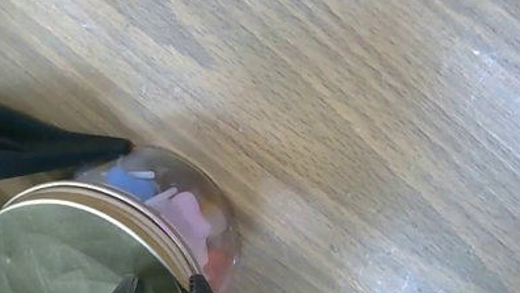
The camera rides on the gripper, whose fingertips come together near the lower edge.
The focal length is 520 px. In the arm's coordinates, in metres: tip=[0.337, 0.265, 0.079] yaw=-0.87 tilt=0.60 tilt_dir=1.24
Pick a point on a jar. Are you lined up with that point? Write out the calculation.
Jar: at (145, 214)
Spot straight below the gripper: (163, 285)
Error right in the picture ~ -0.009 m
Error up in the picture ~ 0.017 m
Picture right, in the arm's axes = (cos(yaw), sin(yaw)) = (cos(-0.87), sin(-0.87)) = (0.645, -0.764)
Picture up, in the arm's axes = (-sin(yaw), cos(yaw)) = (0.764, 0.645)
Move = error right * picture right + error up * picture up = -0.009 * (0.645, -0.764) + 0.017 * (0.764, 0.645) = (0.007, 0.018) m
Goal = tip + move = (0.337, 0.265) + (0.007, 0.018) = (0.344, 0.283) m
Length of the move = sqrt(0.007**2 + 0.018**2) = 0.019 m
Lined up (within 0.02 m)? 0.019 < 0.02, so yes
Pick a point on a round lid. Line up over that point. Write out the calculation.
Round lid: at (45, 260)
Spot straight below the gripper: (163, 285)
Error right in the picture ~ -0.038 m
Error up in the picture ~ 0.003 m
Picture right, in the arm's axes = (cos(yaw), sin(yaw)) = (cos(-0.87), sin(-0.87)) = (0.645, -0.764)
Picture up, in the arm's axes = (-sin(yaw), cos(yaw)) = (0.764, 0.645)
Move = error right * picture right + error up * picture up = -0.038 * (0.645, -0.764) + 0.003 * (0.764, 0.645) = (-0.022, 0.031) m
Goal = tip + move = (0.337, 0.265) + (-0.022, 0.031) = (0.315, 0.296) m
Length of the move = sqrt((-0.022)**2 + 0.031**2) = 0.038 m
Already lined up (within 0.02 m)? 0.038 >= 0.02, so no
